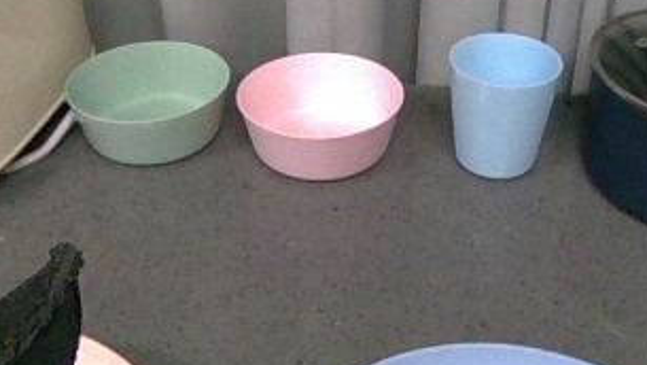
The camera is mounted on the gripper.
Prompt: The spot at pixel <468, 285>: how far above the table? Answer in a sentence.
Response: It's 0.0 cm up.

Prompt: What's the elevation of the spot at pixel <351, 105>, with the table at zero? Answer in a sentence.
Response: Its height is 1.6 cm.

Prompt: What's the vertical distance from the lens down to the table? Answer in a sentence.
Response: The camera is at 35.1 cm.

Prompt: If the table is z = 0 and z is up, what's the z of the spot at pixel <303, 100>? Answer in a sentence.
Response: Its height is 1.6 cm.

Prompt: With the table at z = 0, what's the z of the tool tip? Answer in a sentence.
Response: The drop is 28.0 cm.

